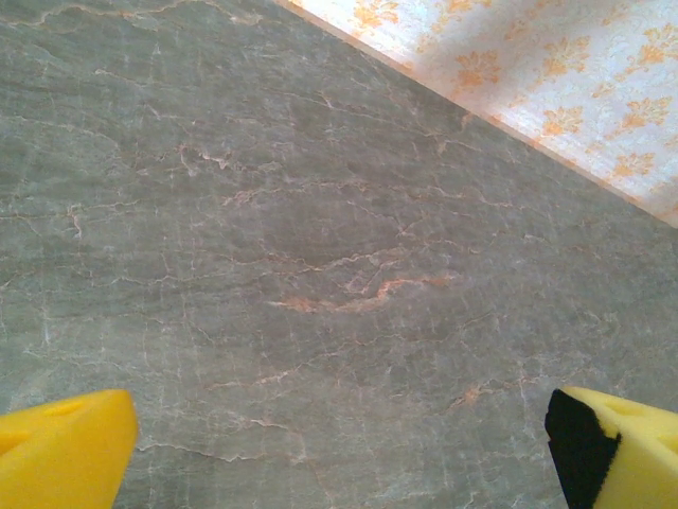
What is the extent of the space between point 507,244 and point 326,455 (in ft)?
0.96

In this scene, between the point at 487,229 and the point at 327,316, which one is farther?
the point at 487,229

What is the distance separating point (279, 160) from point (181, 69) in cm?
10.8

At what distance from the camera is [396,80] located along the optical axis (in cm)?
46.8

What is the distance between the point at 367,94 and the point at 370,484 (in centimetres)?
35.7

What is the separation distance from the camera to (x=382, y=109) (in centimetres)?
43.7

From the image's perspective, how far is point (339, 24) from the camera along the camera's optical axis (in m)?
0.46

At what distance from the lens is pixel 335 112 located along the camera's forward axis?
40.2 cm

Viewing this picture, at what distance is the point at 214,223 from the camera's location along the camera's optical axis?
11.80 inches

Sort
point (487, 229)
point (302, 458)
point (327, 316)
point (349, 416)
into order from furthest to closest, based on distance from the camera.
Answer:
point (487, 229)
point (327, 316)
point (349, 416)
point (302, 458)

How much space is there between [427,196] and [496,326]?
140 mm

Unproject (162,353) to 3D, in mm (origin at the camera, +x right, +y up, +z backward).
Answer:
(-104, -59, -251)

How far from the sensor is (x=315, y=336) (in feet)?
0.99

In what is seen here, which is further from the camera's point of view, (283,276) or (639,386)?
(639,386)

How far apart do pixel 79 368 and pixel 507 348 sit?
1.118 feet

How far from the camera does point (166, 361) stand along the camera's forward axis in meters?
0.25

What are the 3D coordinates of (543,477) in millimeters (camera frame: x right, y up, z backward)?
(176, -186, -346)

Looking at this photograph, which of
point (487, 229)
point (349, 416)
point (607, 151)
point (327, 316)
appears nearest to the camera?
point (349, 416)

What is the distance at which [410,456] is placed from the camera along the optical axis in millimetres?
299

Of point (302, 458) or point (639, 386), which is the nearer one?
point (302, 458)

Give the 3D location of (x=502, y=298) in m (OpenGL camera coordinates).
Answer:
(0.166, -0.042, -0.408)

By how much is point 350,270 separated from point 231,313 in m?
0.10

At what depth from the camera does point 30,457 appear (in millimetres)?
64
